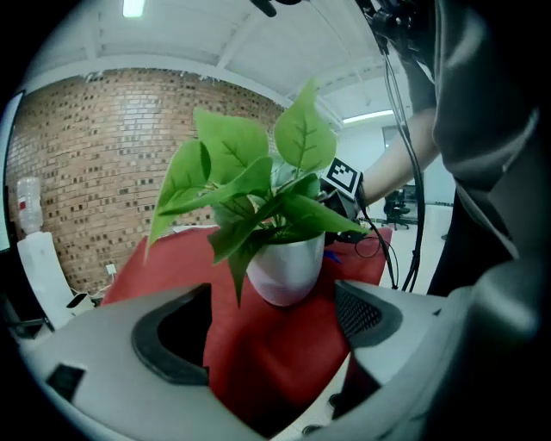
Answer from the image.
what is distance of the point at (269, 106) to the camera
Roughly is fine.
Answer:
194 cm
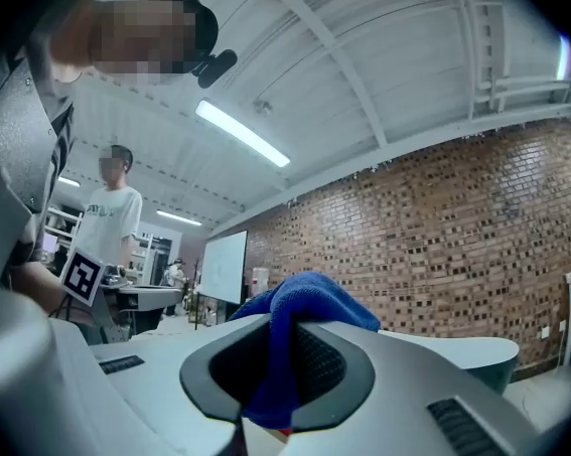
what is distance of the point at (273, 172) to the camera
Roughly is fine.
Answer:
293 cm
